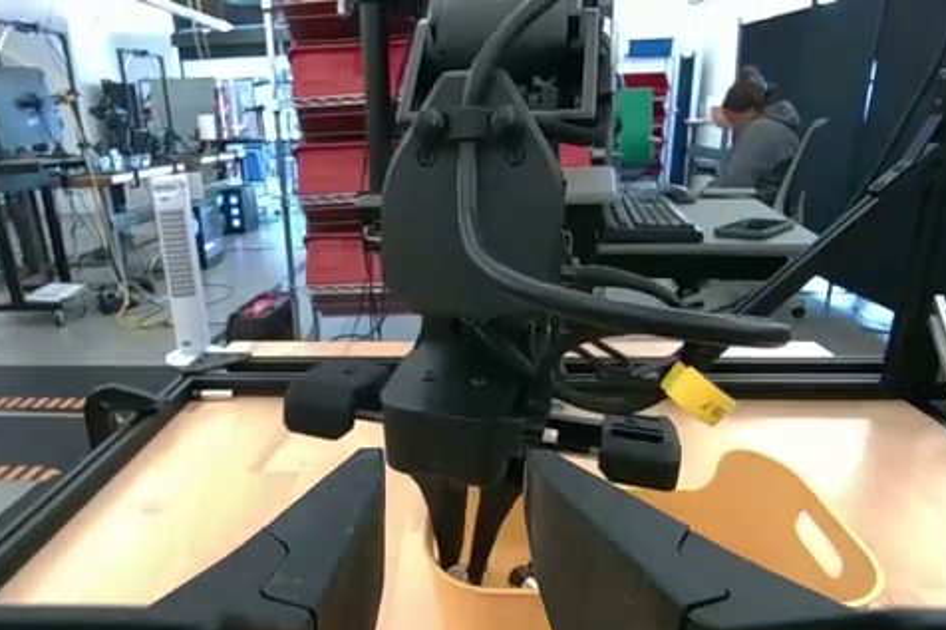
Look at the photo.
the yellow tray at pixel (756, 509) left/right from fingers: 19.3 centimeters right
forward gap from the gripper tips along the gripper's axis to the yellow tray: 22.6 centimeters
